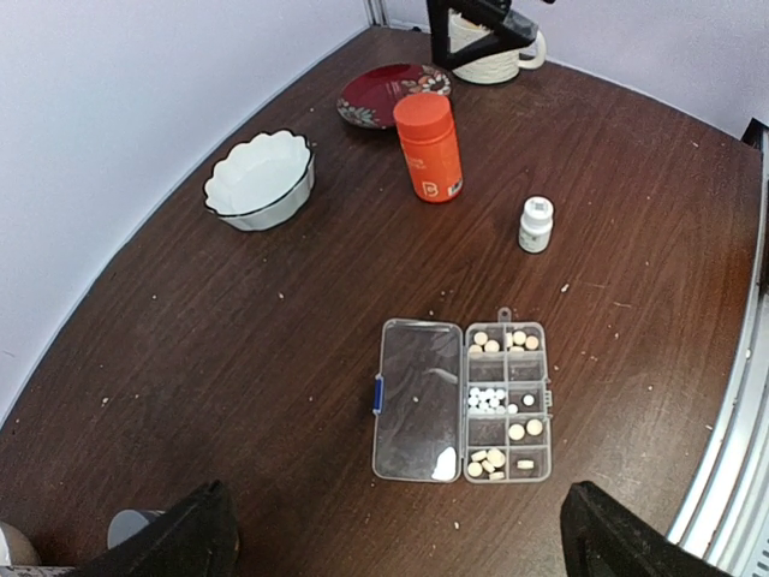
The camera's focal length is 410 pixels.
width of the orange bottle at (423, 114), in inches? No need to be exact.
2

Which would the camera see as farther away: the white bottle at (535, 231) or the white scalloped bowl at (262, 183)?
white scalloped bowl

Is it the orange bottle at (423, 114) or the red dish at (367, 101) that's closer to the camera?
orange bottle

